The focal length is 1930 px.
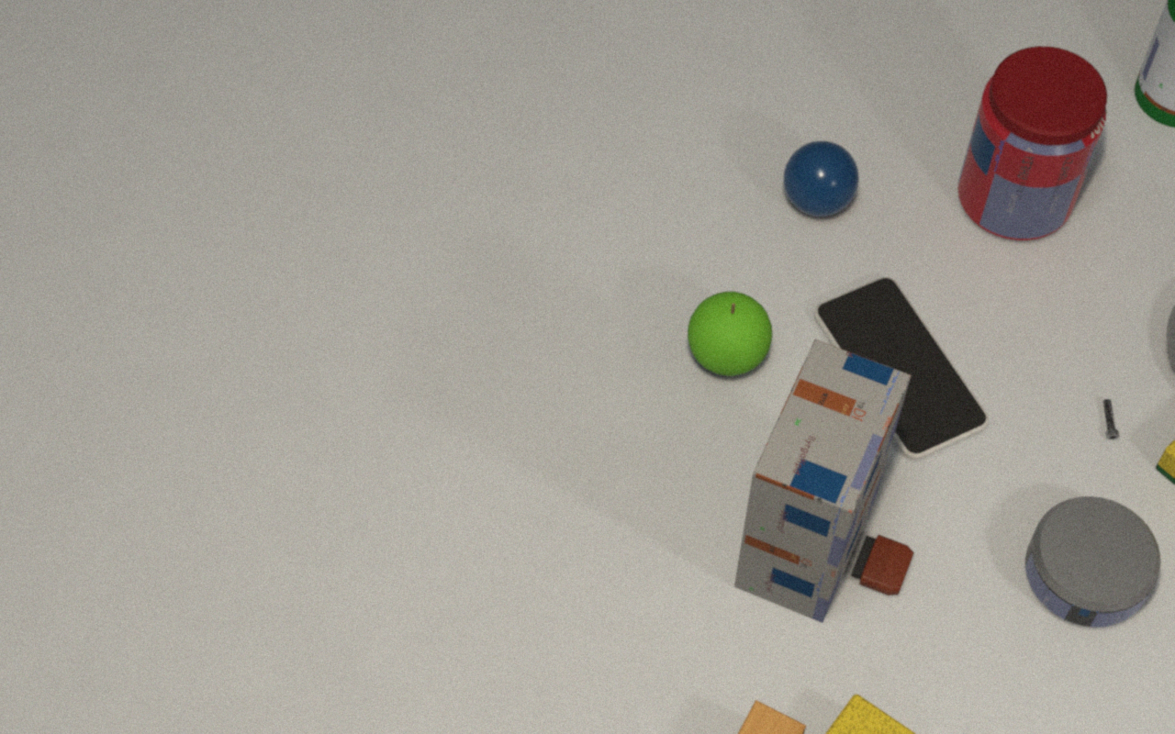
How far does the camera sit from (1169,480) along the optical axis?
4.429 ft

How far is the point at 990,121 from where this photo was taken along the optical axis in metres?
1.374

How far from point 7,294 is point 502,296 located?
1.205 feet

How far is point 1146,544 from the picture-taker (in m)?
1.288

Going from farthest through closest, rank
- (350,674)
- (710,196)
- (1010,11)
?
1. (1010,11)
2. (710,196)
3. (350,674)

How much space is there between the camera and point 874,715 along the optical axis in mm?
1230

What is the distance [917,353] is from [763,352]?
118mm

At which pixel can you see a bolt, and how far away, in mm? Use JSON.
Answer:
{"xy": [1110, 421], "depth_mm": 1368}

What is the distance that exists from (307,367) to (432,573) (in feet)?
0.627

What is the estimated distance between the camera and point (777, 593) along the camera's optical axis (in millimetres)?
1287

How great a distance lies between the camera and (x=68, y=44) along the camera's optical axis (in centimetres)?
155.3

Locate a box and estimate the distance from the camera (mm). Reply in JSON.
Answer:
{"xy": [818, 479], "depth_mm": 1164}

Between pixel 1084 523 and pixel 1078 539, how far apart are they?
13 millimetres

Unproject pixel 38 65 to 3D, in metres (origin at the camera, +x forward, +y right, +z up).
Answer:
(1.542, -0.440, 0.241)

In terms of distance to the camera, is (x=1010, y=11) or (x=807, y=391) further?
(x=1010, y=11)

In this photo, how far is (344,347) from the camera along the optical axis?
4.614 ft

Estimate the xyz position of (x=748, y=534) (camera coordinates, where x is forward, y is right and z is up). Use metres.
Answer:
(1.235, 0.103, -0.107)

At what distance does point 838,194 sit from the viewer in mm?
1429

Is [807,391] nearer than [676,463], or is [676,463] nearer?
[807,391]
